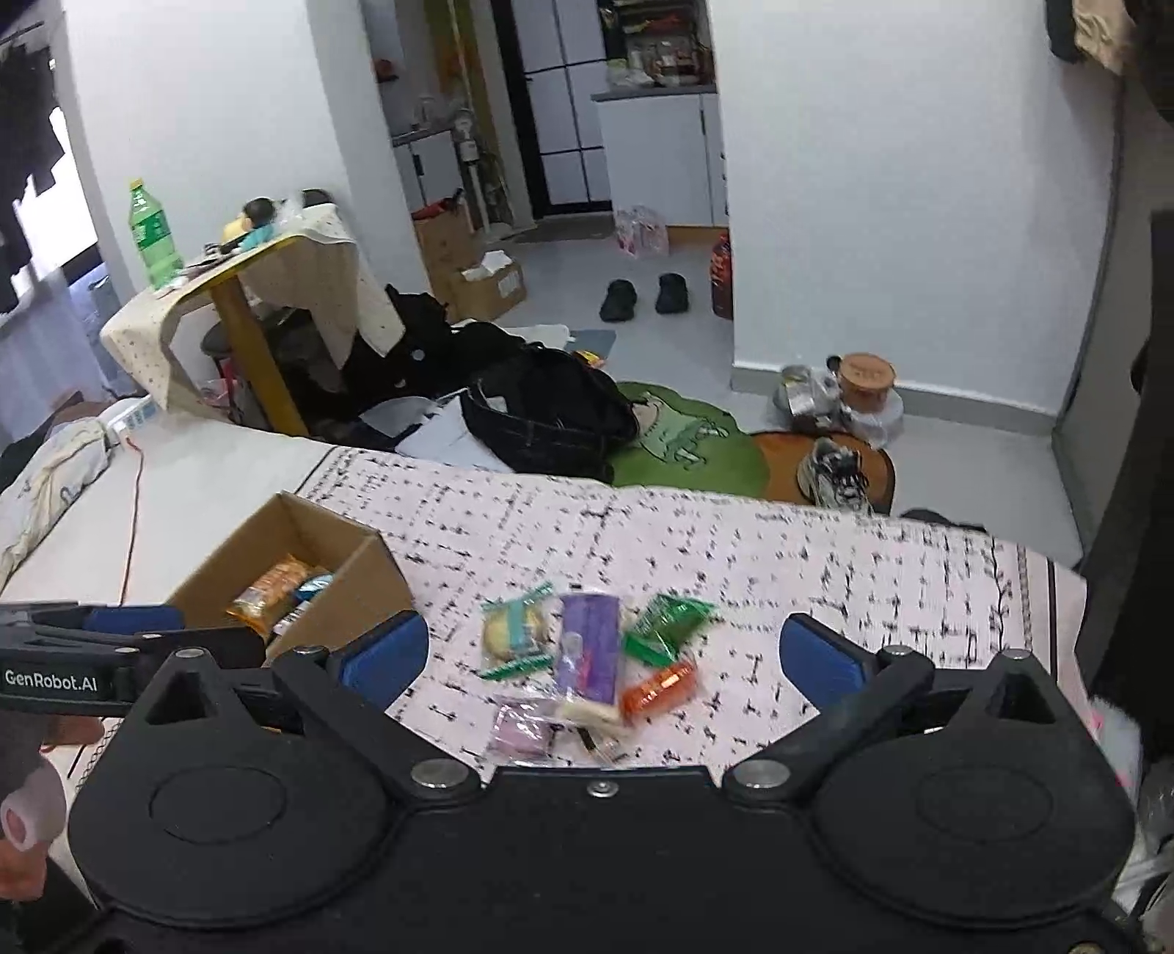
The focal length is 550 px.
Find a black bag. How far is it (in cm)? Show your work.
Position in the image: (564, 419)
Edges: (483, 372), (610, 455)
Span in pixels = sqrt((610 - 483)^2 + (455 - 372)^2) = 152 px
Physical span ≈ 34.3 cm
Distance from the camera = focal length * physical span / span in pixels = 550 * 34.3 / 152 = 124.1 cm
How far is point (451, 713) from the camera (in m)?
0.372
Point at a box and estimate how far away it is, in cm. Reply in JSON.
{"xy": [368, 591], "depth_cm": 38.7}
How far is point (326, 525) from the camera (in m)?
0.432
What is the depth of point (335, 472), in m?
0.626
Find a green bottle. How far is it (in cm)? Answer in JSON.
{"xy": [169, 260], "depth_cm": 75.3}
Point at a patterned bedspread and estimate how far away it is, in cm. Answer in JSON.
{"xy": [470, 538], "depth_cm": 51.1}
